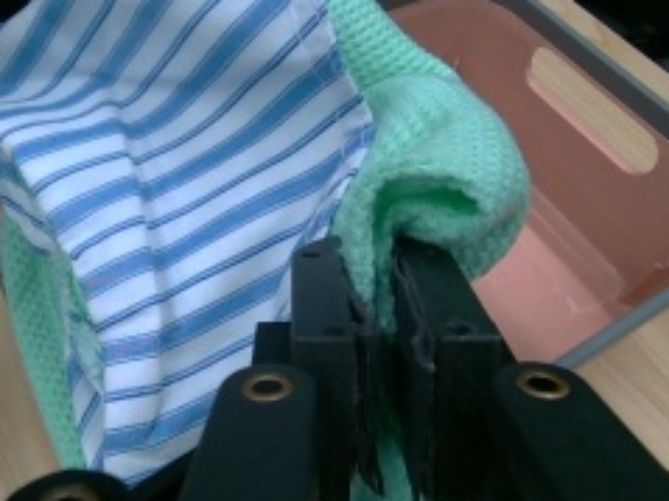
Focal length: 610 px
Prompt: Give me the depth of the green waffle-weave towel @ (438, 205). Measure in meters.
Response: I'd estimate 0.098 m.

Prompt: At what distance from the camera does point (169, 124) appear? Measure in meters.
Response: Point (169, 124) sits about 0.113 m away.

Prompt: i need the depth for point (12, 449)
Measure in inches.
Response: It's roughly 9.9 in from the lens.

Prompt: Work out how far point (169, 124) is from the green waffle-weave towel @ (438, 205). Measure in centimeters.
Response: Around 5.3 cm, point to point.

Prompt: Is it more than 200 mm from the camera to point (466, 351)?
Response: No

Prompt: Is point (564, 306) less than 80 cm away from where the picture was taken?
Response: Yes

